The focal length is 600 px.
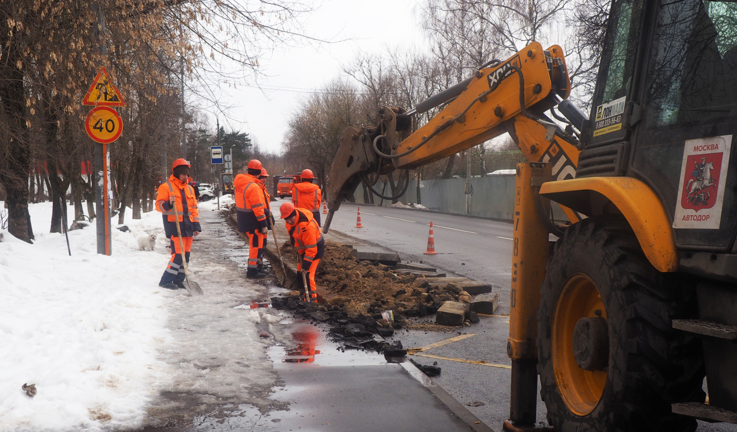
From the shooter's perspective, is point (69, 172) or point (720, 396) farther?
point (69, 172)

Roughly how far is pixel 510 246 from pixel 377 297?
7.80 metres

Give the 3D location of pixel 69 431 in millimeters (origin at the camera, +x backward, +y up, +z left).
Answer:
(-3746, -1352, 1875)

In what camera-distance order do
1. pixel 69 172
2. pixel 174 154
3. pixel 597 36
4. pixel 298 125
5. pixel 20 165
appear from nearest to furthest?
pixel 20 165 → pixel 597 36 → pixel 69 172 → pixel 174 154 → pixel 298 125

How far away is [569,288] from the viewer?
340 centimetres

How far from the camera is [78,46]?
28.6ft

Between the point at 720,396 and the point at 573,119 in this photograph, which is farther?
the point at 573,119

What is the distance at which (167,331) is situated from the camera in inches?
252

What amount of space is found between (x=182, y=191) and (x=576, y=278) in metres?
7.44

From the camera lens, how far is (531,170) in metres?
3.90

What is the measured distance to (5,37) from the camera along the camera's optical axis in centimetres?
966

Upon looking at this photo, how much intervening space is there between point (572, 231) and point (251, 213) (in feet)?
27.0

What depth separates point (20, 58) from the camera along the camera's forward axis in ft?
30.6

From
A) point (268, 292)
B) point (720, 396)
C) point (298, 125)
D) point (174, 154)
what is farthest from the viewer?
point (298, 125)

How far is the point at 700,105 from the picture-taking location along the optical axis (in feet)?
8.84

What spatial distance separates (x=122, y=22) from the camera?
9.75 m

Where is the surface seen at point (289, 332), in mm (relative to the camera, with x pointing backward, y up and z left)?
(-6793, -1315, 902)

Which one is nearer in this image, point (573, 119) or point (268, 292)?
point (573, 119)

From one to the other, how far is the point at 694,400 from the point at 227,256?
12.0 meters

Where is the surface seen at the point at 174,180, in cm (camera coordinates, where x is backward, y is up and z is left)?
(-948, 56, 308)

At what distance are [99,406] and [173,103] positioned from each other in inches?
696

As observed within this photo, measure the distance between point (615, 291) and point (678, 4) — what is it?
1.41 metres

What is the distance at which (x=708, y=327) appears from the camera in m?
2.41
